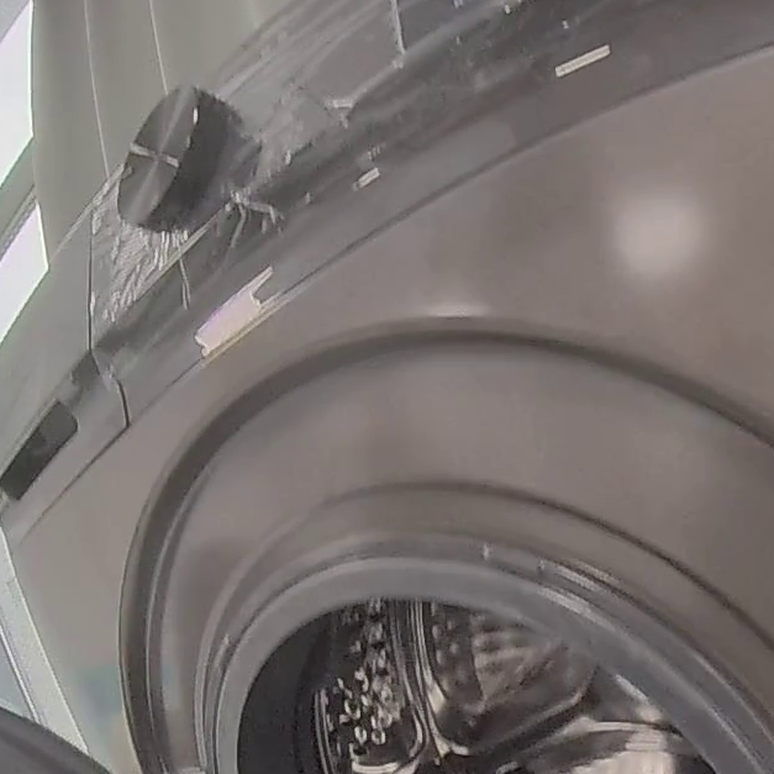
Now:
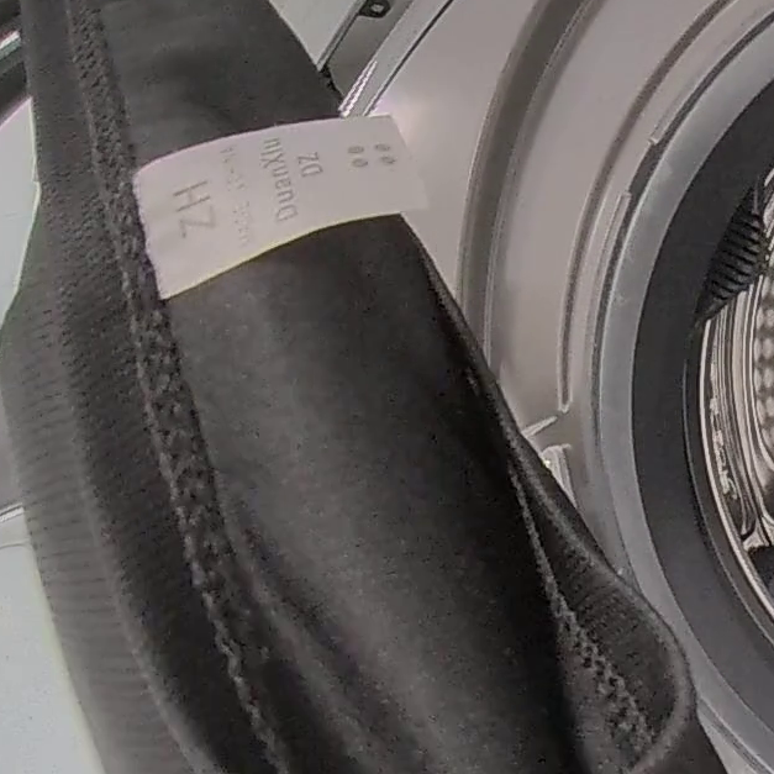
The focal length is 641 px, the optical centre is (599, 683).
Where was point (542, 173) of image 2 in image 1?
[174, 603]
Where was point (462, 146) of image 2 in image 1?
[120, 560]
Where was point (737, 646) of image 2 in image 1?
out of view
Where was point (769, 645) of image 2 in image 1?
out of view
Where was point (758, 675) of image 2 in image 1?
out of view
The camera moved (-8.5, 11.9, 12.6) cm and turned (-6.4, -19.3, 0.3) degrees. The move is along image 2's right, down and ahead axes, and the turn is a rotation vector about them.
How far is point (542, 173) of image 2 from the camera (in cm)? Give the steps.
Match in image 1: (174, 603)
Lens distortion: too large to triangulate
Depth by eye ~ 20.2 cm
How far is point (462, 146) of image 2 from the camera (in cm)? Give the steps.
Match in image 1: (120, 560)
Lens distortion: too large to triangulate
Depth by eye ~ 20.7 cm
